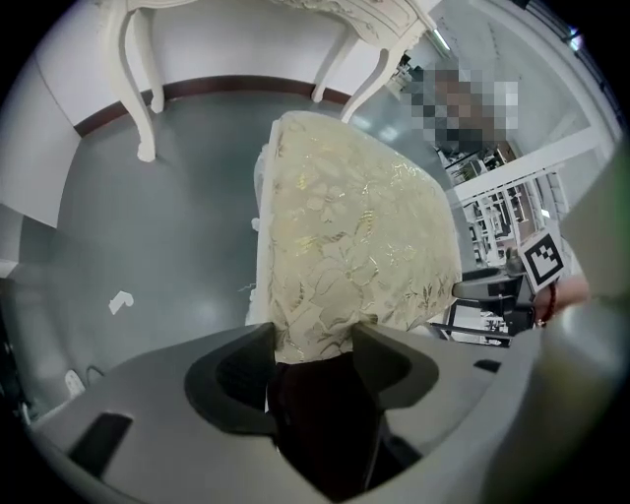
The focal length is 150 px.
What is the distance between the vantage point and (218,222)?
1.386 feet

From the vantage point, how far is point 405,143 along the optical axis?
1.195 metres

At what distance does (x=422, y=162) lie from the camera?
50.21 inches

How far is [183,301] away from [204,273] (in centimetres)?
10.7

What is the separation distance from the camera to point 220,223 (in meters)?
0.424

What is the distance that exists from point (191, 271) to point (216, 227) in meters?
0.151

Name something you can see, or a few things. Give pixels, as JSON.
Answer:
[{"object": "cushion", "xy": [354, 246]}]

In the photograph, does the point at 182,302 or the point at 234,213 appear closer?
the point at 182,302

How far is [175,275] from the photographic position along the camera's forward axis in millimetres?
345

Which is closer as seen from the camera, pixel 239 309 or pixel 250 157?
pixel 239 309

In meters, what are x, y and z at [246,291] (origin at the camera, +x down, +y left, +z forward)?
(0.114, 0.193, 0.414)

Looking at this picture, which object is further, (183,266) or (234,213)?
(234,213)

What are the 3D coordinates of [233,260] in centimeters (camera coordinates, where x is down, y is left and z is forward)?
(2.0, 23.4, 41.9)

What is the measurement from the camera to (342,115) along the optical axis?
0.624 metres

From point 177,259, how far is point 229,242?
169mm

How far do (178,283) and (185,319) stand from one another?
0.346 feet

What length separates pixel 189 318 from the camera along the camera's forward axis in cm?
34.0

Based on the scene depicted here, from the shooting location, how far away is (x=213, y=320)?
14.22 inches
